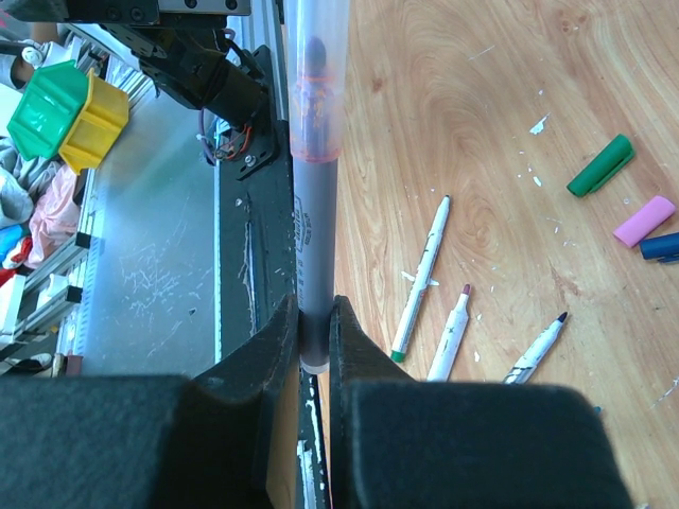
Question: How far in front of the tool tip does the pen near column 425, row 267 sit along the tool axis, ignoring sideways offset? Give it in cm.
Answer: About 10.6 centimetres.

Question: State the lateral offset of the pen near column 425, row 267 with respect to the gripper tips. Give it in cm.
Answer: Looks like 7.2 centimetres to the right.

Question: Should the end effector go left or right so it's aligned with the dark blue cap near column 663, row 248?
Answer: Going by the photo, right.

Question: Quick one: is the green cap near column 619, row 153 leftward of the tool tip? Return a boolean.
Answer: false

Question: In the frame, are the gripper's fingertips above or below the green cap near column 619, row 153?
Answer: In the frame, the gripper's fingertips are below the green cap near column 619, row 153.

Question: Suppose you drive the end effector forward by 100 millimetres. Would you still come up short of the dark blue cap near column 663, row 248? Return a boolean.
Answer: false

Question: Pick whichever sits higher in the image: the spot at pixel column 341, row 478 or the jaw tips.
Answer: In the image, the jaw tips appear higher than the spot at pixel column 341, row 478.

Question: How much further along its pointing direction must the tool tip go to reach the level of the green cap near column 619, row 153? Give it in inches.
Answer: 4.8 inches or so.

